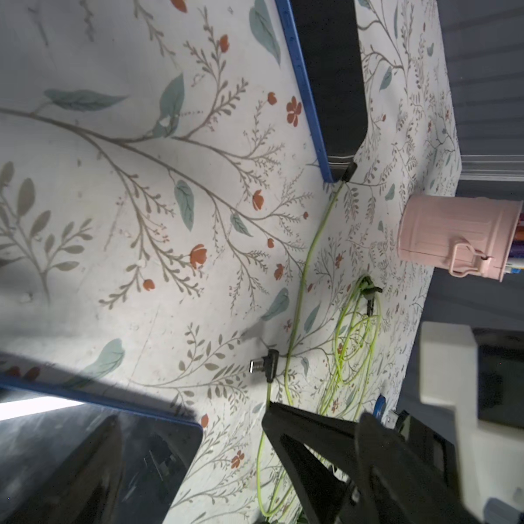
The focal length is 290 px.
Straight-line range from the fingertips to the black plug at x=349, y=170: 21.9 cm.
